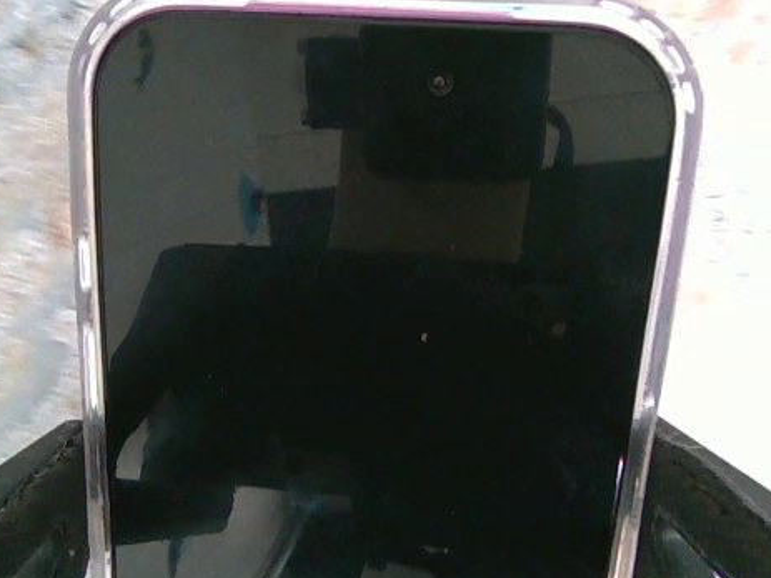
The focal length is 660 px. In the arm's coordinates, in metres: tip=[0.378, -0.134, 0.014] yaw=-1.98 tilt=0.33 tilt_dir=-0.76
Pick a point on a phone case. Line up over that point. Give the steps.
Phone case: pixel (562, 9)
Spot straight below the gripper: (357, 452)
Error right in the picture ≈ 0.024 m
Error up in the picture ≈ 0.061 m
Picture right, in the arm's axes = (cos(yaw), sin(yaw)) = (cos(-1.98), sin(-1.98)) = (-0.398, -0.917)
Picture up, in the arm's axes = (-sin(yaw), cos(yaw)) = (0.917, -0.398)
Move = error right × picture right + error up × picture up = 0.024 × (-0.398, -0.917) + 0.061 × (0.917, -0.398) = (0.046, -0.046) m
New position = tip + move = (0.378, -0.134) + (0.046, -0.046) = (0.424, -0.180) m
Distance to move = √(0.046² + (-0.046)²) = 0.065 m
Lined up to begin with (within 0.02 m)? 0.065 ≥ 0.02, so no
